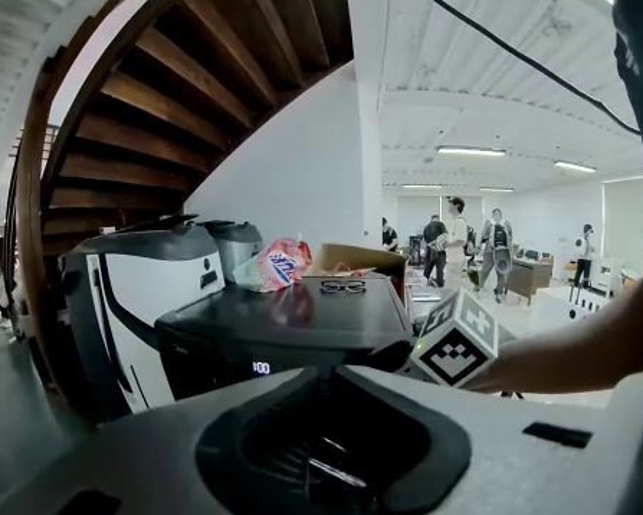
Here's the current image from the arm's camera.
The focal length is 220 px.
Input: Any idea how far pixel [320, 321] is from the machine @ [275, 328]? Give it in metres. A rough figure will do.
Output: 0.1 m
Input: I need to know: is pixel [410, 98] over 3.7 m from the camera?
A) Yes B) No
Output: B)
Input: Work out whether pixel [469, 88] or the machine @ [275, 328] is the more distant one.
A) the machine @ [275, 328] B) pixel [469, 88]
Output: B)
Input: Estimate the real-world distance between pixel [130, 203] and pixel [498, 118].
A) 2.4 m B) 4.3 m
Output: B)
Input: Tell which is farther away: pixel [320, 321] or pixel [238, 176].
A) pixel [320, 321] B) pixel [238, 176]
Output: B)
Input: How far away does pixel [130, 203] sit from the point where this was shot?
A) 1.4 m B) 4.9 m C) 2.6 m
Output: A)
